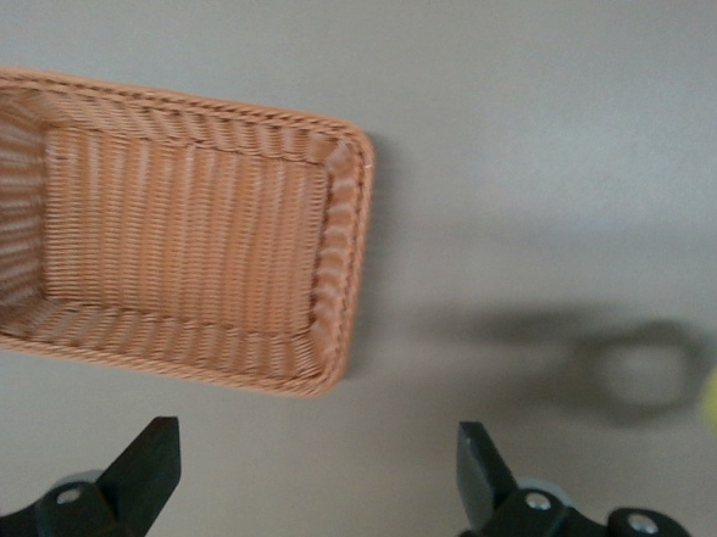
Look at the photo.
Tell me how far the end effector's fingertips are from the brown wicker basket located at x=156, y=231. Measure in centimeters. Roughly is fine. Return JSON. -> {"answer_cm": 36}
